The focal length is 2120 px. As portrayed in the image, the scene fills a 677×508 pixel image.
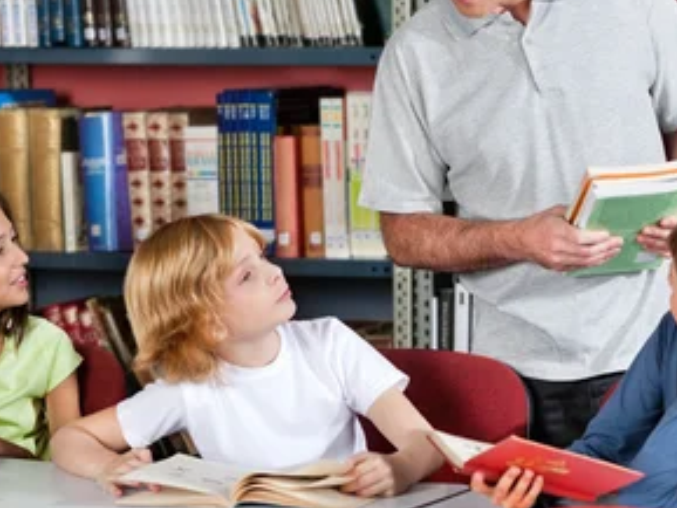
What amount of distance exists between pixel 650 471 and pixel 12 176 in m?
2.23

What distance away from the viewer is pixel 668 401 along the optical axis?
9.61 feet

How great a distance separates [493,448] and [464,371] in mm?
637

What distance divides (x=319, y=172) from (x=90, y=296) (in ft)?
2.58

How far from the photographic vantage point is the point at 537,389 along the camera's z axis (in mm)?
3402

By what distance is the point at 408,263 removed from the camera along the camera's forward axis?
136 inches

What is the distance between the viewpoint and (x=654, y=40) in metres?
3.37

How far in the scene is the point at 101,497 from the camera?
3020mm

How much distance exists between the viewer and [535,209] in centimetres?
339

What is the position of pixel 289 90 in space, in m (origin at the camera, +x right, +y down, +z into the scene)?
(-0.10, -0.34, 4.40)

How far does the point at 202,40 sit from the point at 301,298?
2.12 feet

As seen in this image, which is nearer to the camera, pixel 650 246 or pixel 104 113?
pixel 650 246

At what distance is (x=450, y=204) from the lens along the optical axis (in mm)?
4112

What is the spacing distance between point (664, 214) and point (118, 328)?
1687 millimetres

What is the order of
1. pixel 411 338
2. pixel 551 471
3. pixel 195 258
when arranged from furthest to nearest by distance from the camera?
pixel 411 338 > pixel 195 258 > pixel 551 471

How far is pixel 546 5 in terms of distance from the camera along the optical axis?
3.35 m

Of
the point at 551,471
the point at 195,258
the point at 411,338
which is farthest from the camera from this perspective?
the point at 411,338

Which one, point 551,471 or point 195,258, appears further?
point 195,258

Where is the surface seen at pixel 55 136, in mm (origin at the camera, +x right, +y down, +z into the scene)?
(-607, -251, 4542)

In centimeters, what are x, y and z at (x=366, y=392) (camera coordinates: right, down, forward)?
(4, 21, 320)

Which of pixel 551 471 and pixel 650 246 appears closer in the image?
pixel 551 471

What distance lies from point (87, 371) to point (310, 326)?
0.56 meters

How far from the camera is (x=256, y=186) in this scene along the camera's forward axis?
4.37 meters
